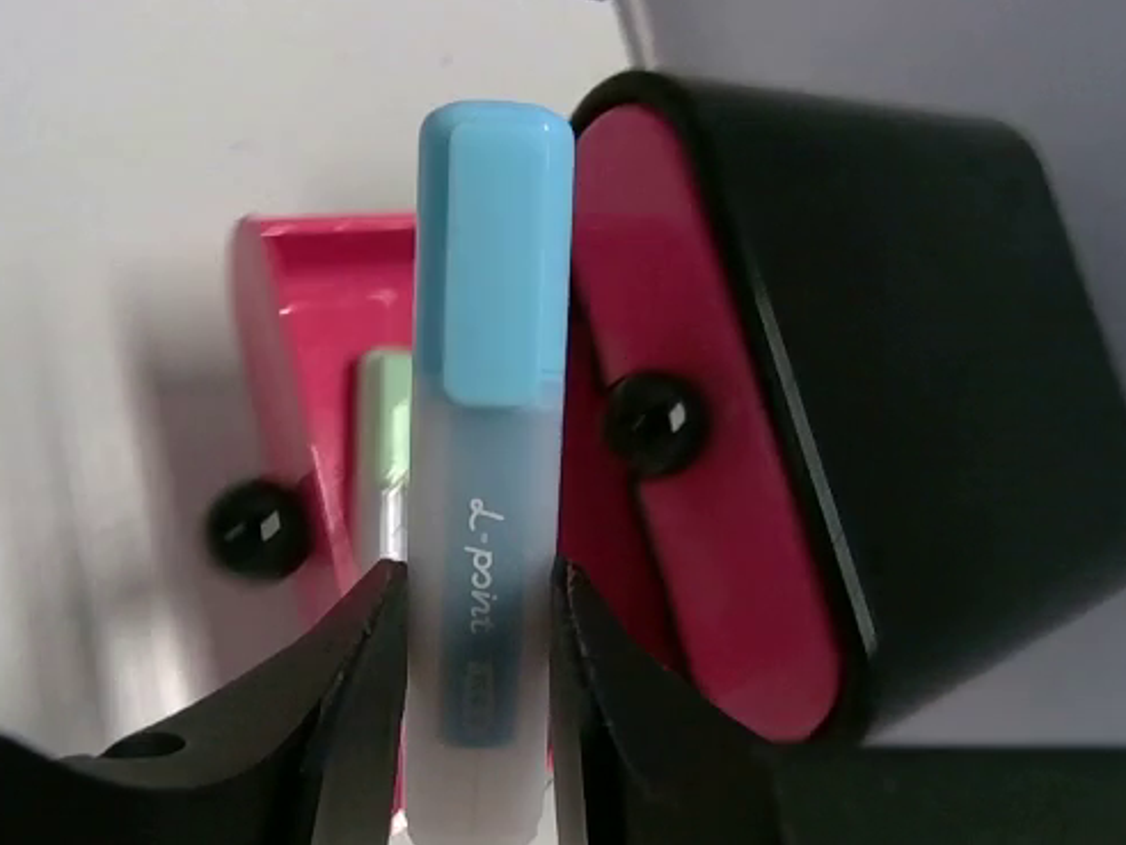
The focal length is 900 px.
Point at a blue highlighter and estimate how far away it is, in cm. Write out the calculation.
Location: (495, 204)
Endpoints: (410, 475), (557, 480)
Apparent size = sqrt((557 - 410)^2 + (480 - 475)^2) = 147 px
True size ≈ 2.3 cm
Depth = focal length * true size / apparent size = 900 * 2.3 / 147 = 14.1 cm
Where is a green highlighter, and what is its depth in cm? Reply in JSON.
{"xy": [383, 383], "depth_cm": 27.3}
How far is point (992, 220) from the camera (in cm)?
30.3
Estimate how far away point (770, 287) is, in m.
0.23
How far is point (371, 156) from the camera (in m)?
0.40
